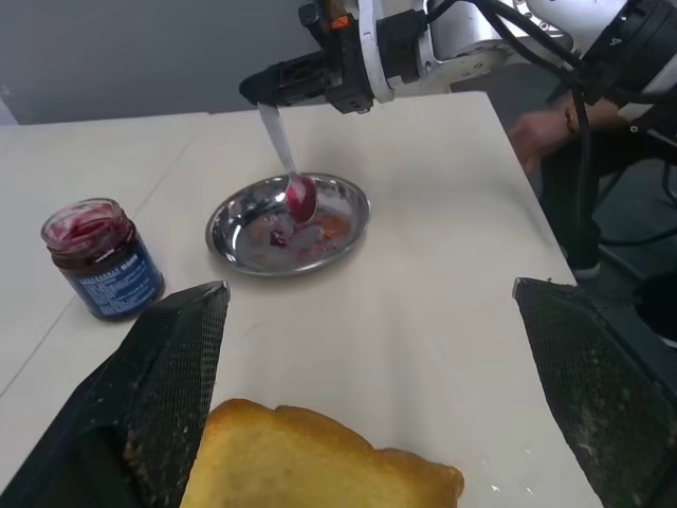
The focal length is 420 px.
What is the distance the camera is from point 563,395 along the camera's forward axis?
0.266 feet

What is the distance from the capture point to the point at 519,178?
40.1 centimetres

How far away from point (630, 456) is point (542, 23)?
0.26 m

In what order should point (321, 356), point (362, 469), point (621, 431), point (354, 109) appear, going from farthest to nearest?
point (354, 109) > point (321, 356) > point (362, 469) > point (621, 431)

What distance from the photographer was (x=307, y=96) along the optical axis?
0.31 metres

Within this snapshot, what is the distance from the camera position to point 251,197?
38.7 centimetres

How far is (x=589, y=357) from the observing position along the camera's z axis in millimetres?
72

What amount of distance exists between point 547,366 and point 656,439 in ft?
0.10

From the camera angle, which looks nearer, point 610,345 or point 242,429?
point 610,345

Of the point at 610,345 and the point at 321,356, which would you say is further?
the point at 321,356

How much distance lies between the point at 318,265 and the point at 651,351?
0.26m

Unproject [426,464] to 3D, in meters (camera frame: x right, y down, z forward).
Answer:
(0.042, 0.095, 0.194)

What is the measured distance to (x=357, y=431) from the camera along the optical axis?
232 millimetres

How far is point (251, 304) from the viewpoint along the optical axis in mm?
313

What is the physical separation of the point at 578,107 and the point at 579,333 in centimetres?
25.6

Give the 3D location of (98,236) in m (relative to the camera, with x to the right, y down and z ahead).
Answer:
(-0.155, -0.015, 0.273)

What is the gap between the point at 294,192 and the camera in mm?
348

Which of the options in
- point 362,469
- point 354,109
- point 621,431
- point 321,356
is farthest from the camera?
point 354,109

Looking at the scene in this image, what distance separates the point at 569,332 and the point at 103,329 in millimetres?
319

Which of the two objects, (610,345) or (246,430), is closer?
(610,345)

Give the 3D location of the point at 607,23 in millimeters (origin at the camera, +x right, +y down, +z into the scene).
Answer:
(157, -137, 238)

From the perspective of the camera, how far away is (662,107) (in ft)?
0.81

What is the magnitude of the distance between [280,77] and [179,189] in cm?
20.7
